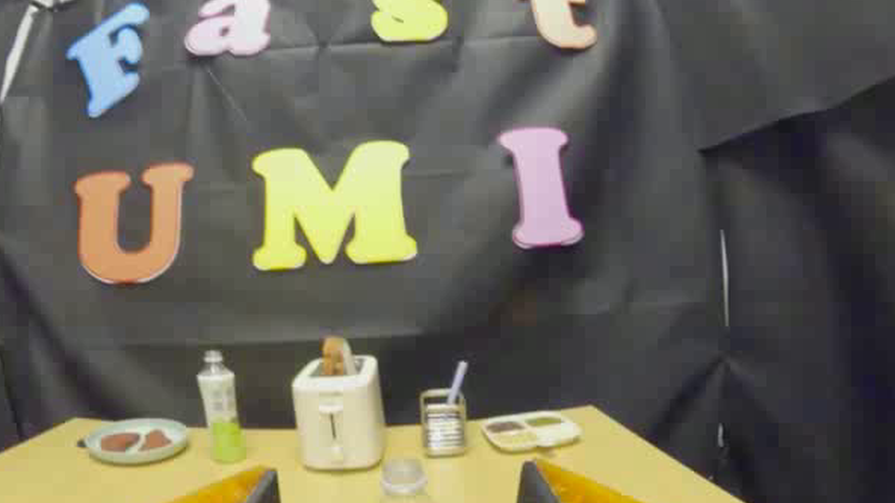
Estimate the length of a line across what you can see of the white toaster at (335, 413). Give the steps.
True span ~ 12.0 cm
Edges: (297, 419), (381, 408)
Span in the image = sqrt((381 - 297)**2 + (419 - 408)**2) = 85 px
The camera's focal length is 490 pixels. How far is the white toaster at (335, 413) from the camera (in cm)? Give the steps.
Depth = focal length * true span / span in the image = 490 * 12.0 / 85 = 69.2 cm
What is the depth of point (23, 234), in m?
0.899
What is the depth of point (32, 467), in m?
0.539
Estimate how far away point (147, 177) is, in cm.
93.2
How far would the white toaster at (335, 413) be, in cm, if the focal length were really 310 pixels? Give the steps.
Depth = focal length * true span / span in the image = 310 * 12.0 / 85 = 43.8 cm
